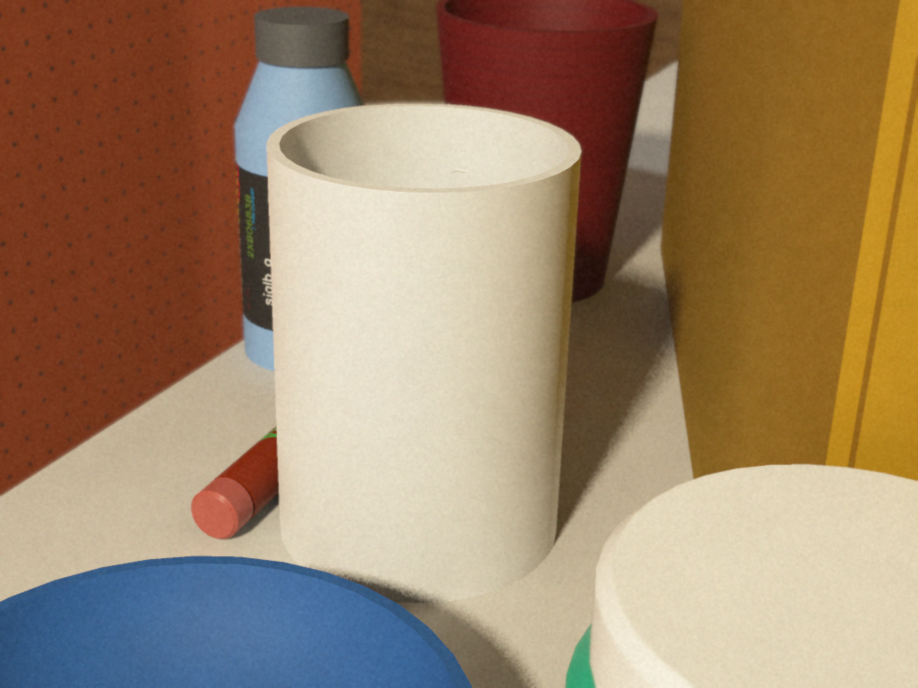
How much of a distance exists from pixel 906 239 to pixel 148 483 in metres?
0.255

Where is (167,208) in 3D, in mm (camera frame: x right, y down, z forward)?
(-183, -85, 840)

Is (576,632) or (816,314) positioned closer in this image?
(816,314)

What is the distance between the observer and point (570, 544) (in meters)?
0.364

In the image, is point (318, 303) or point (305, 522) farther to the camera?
point (305, 522)

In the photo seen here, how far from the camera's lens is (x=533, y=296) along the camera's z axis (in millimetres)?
315

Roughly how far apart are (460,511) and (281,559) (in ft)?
0.184

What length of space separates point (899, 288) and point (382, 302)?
0.136 m

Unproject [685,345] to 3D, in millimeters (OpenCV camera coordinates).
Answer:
(75, 0, 445)

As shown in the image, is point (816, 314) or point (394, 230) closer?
point (816, 314)

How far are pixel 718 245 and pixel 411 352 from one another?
107 mm

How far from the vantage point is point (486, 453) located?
32.4cm

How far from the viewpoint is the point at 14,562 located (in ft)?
1.148

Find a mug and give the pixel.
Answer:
(420, 342)

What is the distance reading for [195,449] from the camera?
406 mm

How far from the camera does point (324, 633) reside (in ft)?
0.965

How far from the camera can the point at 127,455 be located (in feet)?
1.319

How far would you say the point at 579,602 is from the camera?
34.0 centimetres
